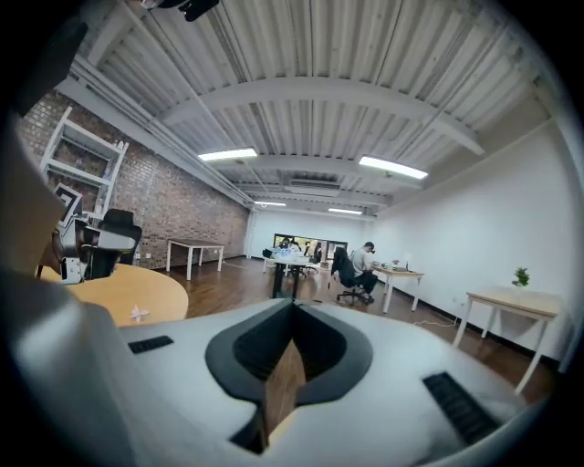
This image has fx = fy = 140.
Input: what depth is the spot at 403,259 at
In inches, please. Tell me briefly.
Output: The spot at 403,259 lies at roughly 120.4 inches from the camera.
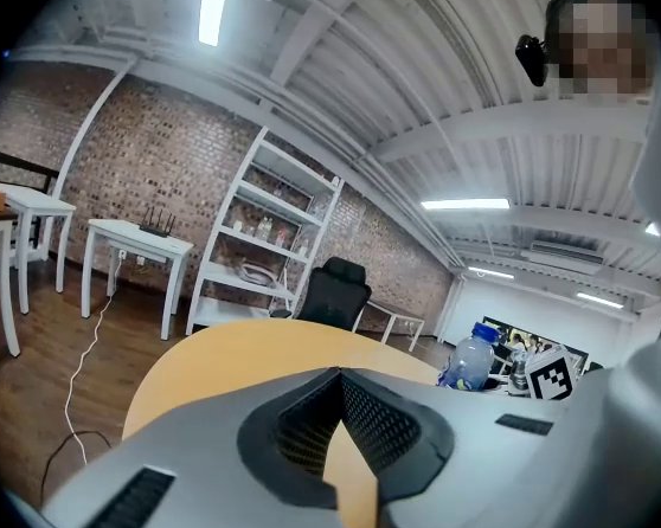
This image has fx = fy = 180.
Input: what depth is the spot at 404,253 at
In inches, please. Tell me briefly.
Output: The spot at 404,253 lies at roughly 141.7 inches from the camera.
